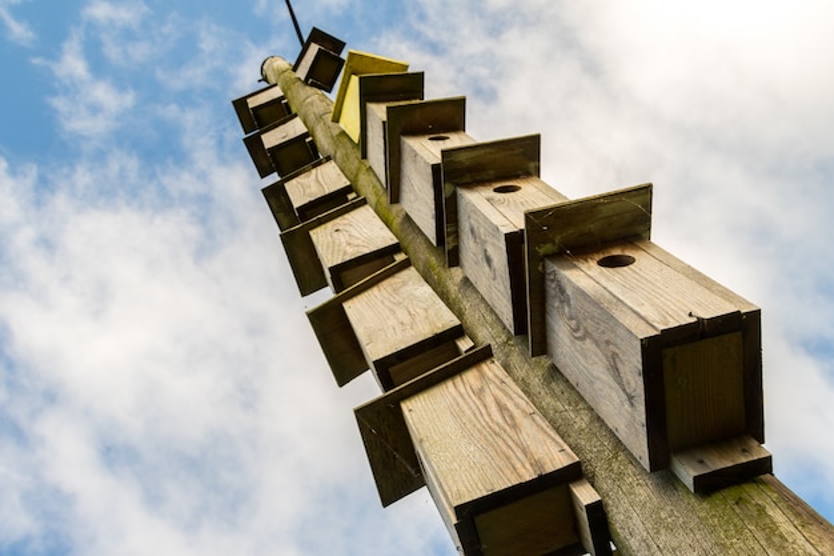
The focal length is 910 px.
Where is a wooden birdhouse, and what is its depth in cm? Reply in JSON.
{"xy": [646, 340], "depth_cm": 75.8}
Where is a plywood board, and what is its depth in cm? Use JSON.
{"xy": [577, 236], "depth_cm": 92.4}
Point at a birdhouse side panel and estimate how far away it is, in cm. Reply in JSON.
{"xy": [598, 350], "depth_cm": 83.6}
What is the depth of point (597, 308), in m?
0.825
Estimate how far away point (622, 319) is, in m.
0.786
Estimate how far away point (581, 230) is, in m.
0.924
